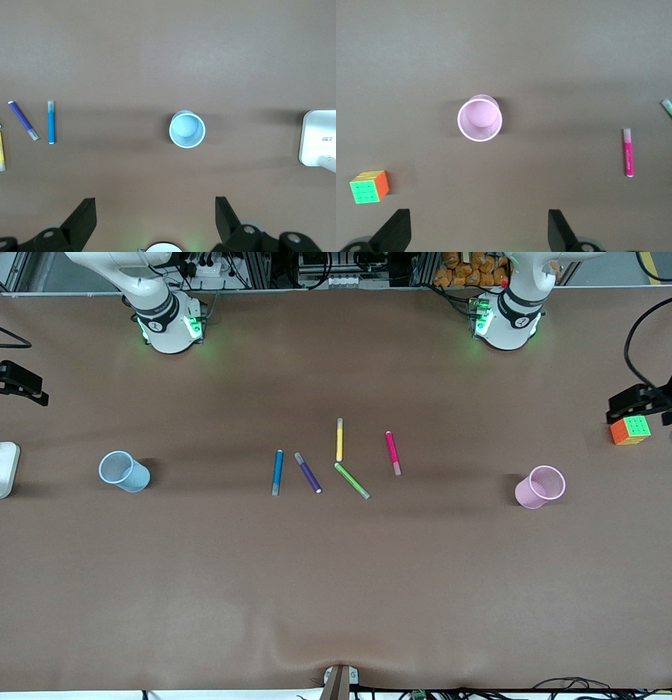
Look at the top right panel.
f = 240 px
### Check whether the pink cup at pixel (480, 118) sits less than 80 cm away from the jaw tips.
yes

